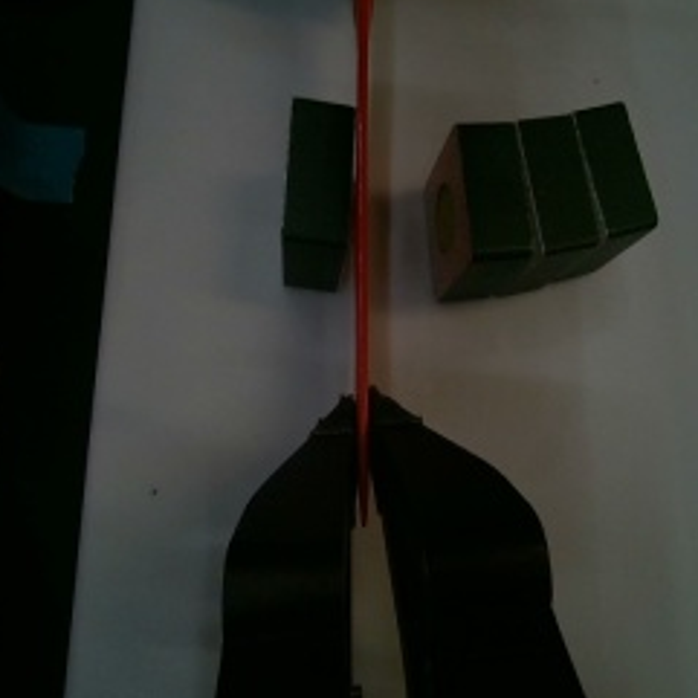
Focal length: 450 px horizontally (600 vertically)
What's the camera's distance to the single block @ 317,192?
roughly 0.120 meters
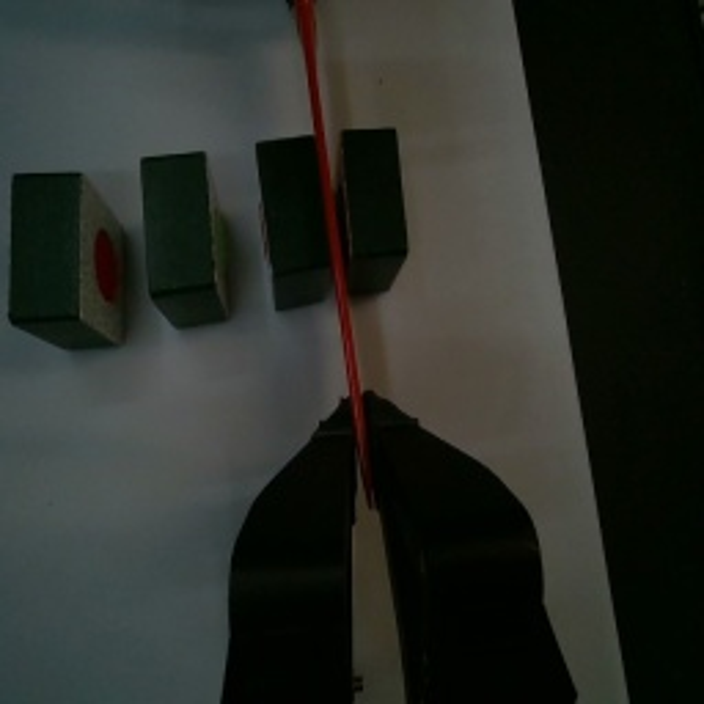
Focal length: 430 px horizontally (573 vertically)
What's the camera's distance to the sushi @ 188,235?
roughly 0.122 meters
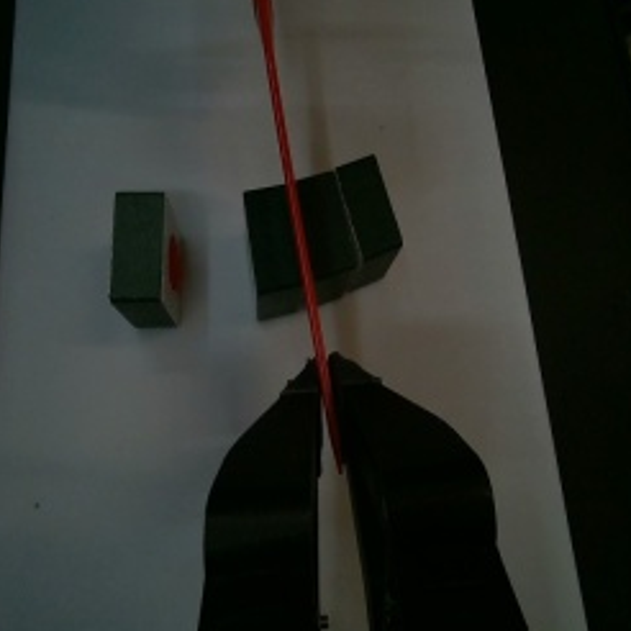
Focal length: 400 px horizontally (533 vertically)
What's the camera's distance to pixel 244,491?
roughly 0.073 meters
